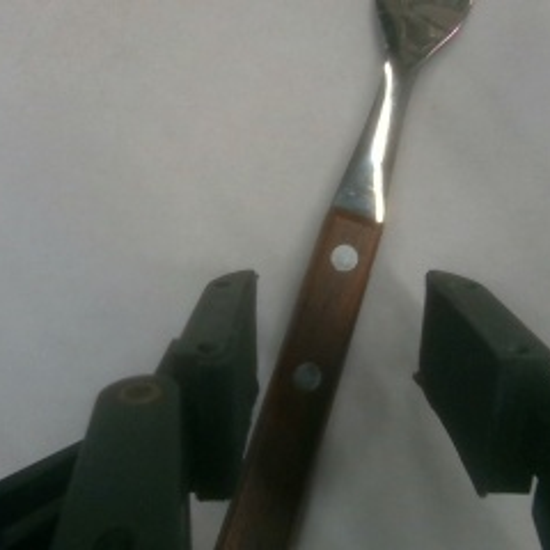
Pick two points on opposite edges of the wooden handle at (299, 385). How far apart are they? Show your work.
Physical size: about 1.4 cm
Edges: (273, 377), (332, 396)
Size in pixels = sqrt((332 - 273)^2 + (396 - 377)^2) = 62 px
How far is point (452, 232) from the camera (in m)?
0.118
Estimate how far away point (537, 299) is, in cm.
11.7
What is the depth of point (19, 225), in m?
0.120
